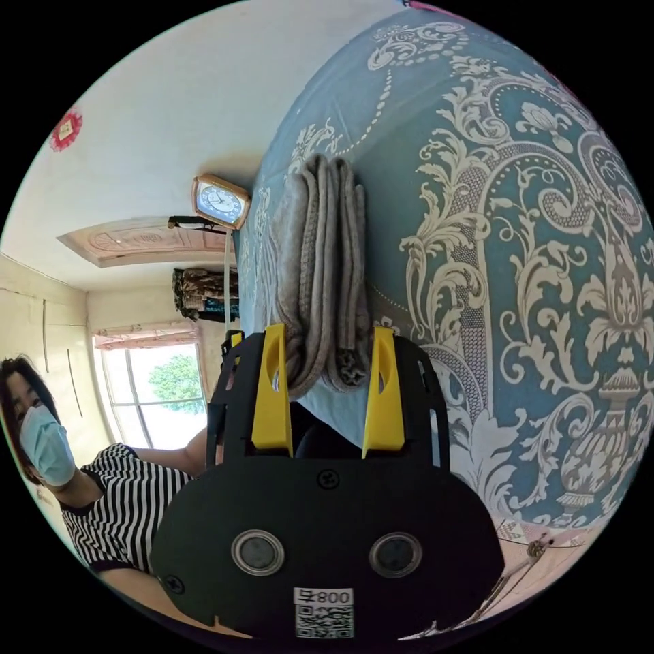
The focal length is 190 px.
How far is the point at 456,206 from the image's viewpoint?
111 mm

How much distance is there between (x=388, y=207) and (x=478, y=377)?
0.179m

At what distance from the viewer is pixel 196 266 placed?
6.266ft

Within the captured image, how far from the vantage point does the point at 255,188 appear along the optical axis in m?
0.708

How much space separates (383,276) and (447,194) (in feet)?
0.331

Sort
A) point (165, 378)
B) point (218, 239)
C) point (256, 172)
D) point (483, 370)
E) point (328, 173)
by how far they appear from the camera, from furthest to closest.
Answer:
1. point (165, 378)
2. point (218, 239)
3. point (256, 172)
4. point (328, 173)
5. point (483, 370)

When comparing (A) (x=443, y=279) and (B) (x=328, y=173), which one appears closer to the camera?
(A) (x=443, y=279)

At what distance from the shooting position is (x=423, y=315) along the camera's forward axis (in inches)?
5.99

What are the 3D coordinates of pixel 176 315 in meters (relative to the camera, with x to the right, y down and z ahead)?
(-2.398, -0.259, 2.420)

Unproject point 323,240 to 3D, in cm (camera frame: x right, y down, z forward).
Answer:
(-0.5, -8.3, 16.3)

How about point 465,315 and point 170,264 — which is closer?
point 465,315

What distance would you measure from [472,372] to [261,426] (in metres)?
0.139

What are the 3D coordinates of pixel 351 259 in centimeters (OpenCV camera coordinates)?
(2.1, -7.1, 17.9)

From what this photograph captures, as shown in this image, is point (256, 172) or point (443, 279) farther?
point (256, 172)

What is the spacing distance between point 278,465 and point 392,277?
177mm

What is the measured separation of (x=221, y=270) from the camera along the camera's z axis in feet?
6.863

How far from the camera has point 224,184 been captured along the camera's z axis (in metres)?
0.686

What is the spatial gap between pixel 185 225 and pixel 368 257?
151.4 cm

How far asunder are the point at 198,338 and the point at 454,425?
3.266m

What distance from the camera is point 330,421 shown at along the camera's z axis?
26.7 centimetres

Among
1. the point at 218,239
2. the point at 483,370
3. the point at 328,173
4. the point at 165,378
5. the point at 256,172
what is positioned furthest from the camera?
the point at 165,378

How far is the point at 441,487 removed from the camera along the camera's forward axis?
0.040 meters

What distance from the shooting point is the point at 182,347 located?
2580 millimetres
